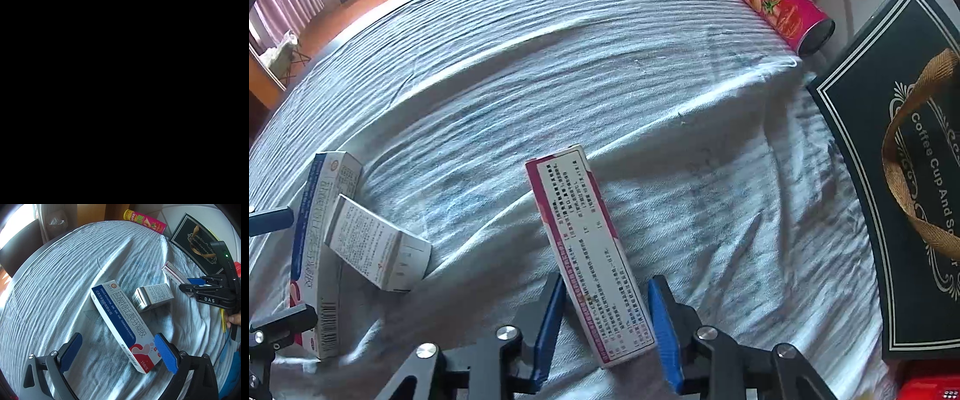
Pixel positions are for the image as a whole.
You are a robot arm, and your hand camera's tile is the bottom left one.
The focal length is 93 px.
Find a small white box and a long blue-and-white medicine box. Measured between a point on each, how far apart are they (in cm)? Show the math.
Small white box: pixel (152, 297), depth ≈ 12.0 cm
Long blue-and-white medicine box: pixel (122, 325), depth ≈ 10.8 cm
Difference in the image plane ≈ 5.3 cm
Depth difference = 12.0 - 10.8 = 1.2 cm
Straight-line distance = √(difference in the image plane² + depth difference²) = √(5.3² + 1.2²) = 5.4 cm
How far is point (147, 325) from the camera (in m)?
0.135
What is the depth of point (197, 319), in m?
0.157
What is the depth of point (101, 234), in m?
0.213
